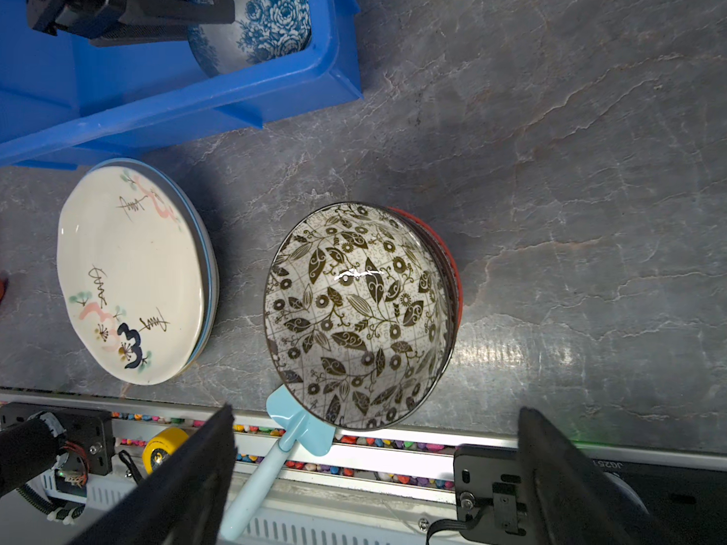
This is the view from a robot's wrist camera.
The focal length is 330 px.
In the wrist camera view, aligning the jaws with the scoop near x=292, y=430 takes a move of eight centimetres to the left and twenty centimetres down.
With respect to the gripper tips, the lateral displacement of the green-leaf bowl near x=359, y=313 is one centimetre to the left.
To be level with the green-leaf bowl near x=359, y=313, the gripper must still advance twelve centimetres.
